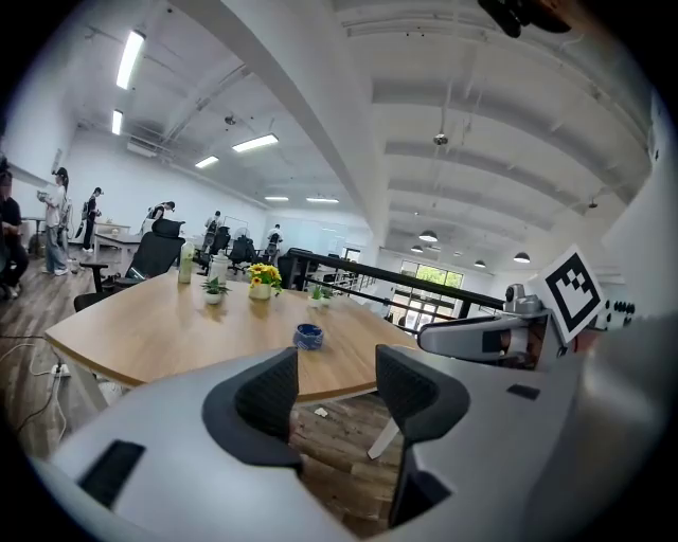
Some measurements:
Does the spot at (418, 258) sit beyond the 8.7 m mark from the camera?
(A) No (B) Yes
(A) No
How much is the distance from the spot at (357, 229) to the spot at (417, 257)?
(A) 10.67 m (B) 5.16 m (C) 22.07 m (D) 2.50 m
(D) 2.50 m
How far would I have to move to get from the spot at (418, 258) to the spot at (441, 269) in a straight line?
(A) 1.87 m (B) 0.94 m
(B) 0.94 m
